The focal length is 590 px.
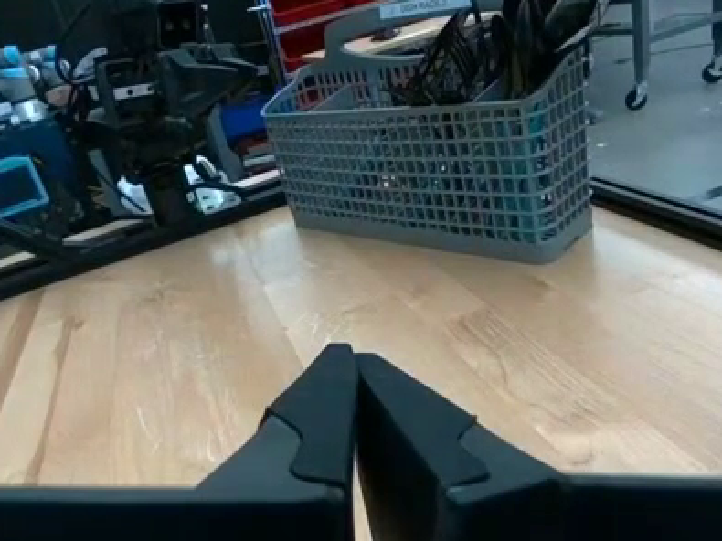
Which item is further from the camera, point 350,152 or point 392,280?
point 350,152

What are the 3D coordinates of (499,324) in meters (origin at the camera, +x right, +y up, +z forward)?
(0.093, -0.036, 0.414)

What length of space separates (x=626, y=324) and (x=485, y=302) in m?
0.09

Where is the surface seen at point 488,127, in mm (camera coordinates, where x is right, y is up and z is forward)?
(94, 107, 453)

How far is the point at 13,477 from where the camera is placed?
364mm

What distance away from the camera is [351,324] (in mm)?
453

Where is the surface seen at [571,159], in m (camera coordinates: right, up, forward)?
(0.158, 0.084, 0.467)

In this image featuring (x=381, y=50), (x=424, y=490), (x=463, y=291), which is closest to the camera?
(x=424, y=490)

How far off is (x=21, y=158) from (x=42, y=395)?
89.13 inches

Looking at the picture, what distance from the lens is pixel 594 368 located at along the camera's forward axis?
355 mm

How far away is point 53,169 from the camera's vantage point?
2.43 m

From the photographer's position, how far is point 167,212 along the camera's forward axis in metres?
0.71

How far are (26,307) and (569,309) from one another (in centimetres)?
55.4

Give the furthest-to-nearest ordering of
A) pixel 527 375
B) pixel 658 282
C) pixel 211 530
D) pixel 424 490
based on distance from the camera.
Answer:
pixel 658 282 → pixel 527 375 → pixel 424 490 → pixel 211 530

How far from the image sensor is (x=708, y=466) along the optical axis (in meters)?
0.28

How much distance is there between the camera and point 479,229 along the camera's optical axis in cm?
50.2

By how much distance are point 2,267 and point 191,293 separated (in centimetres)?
32.3

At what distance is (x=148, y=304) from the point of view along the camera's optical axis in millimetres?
564

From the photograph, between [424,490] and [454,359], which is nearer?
[424,490]

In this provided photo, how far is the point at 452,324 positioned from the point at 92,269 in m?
0.47

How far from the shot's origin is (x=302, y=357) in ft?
1.39

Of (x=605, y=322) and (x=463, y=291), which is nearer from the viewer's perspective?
(x=605, y=322)

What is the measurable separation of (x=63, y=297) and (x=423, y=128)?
0.44 metres
